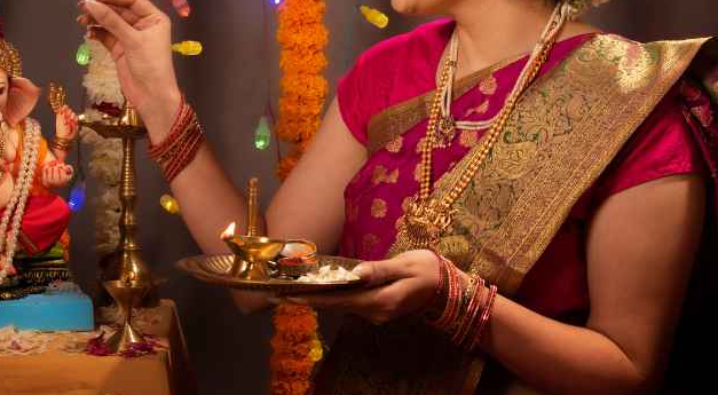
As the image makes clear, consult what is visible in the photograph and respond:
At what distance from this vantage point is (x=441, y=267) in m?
2.06

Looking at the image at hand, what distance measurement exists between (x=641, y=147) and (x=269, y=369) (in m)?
1.77

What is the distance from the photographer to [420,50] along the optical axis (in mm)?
2573

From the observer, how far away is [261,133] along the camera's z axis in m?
3.53

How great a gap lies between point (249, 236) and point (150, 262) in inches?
68.7

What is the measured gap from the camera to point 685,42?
2320mm

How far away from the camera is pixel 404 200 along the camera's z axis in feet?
7.64

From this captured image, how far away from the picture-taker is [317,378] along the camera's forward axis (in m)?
2.40

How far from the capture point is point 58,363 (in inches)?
94.2

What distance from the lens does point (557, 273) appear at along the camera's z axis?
2259 mm

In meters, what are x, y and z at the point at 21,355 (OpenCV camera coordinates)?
(-0.61, 0.28, 2.40)

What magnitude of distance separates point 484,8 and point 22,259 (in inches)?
40.8

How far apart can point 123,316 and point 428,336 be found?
619 mm

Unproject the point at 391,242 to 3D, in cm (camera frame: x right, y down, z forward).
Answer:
(6, 8, 233)

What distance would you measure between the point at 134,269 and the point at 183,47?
881 mm

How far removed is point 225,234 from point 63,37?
5.58 ft

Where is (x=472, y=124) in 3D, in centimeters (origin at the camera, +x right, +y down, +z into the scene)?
(20, -13, 237)

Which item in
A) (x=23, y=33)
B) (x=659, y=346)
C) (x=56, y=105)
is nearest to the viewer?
(x=659, y=346)

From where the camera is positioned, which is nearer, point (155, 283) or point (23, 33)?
point (155, 283)

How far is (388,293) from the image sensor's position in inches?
78.0

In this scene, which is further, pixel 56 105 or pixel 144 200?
pixel 144 200

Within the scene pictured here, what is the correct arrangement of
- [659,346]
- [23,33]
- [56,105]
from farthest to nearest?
[23,33] → [56,105] → [659,346]

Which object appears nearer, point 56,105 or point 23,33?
point 56,105
